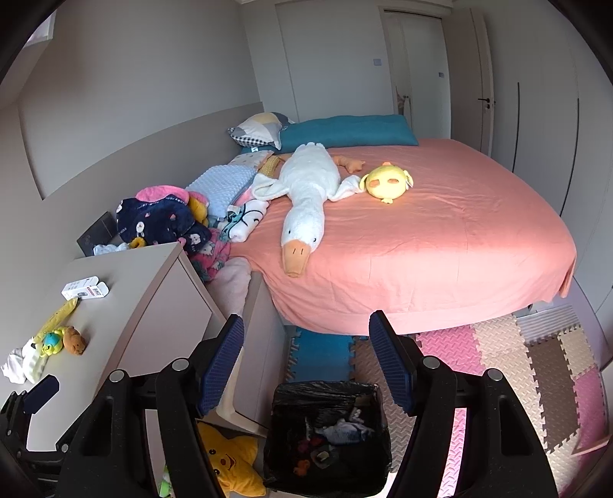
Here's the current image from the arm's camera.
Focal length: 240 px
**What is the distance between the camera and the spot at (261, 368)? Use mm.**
Looks like 671mm.

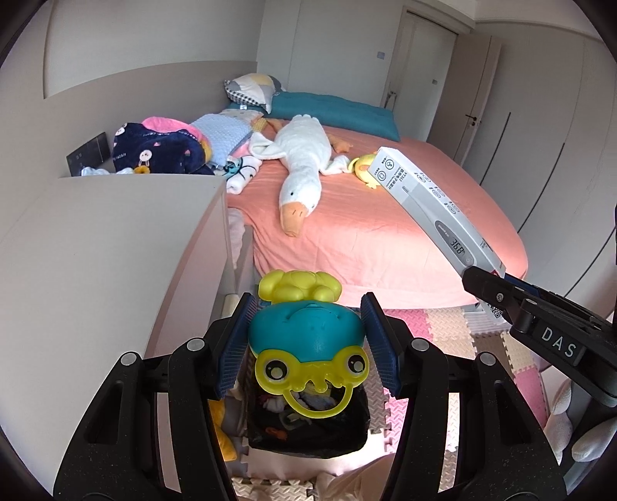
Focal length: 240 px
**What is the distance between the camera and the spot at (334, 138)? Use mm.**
Looks like 1319mm.

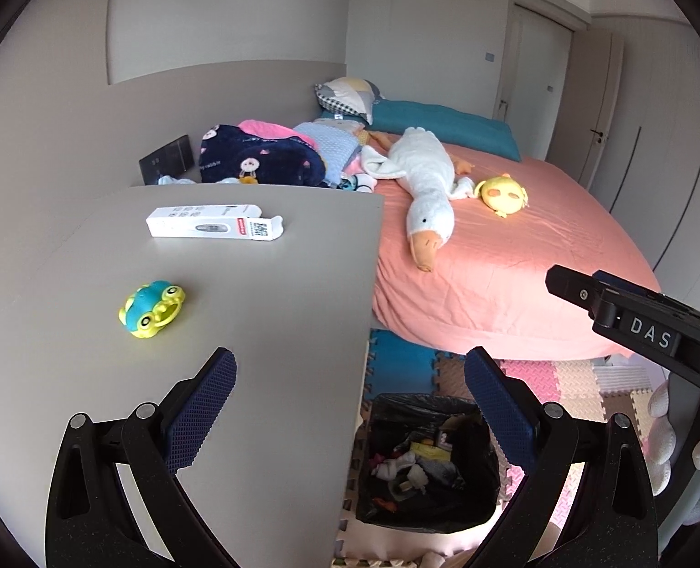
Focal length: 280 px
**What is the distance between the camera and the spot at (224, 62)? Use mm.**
Looks like 563mm.

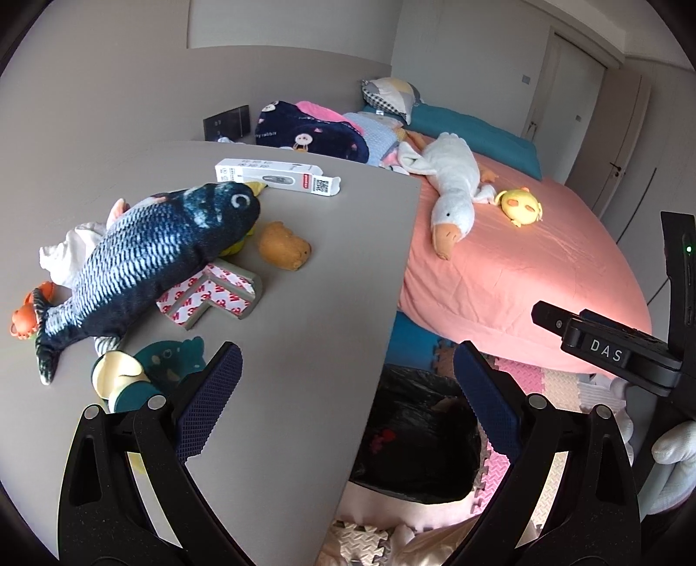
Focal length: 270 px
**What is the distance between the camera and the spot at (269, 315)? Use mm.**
Looks like 193mm.

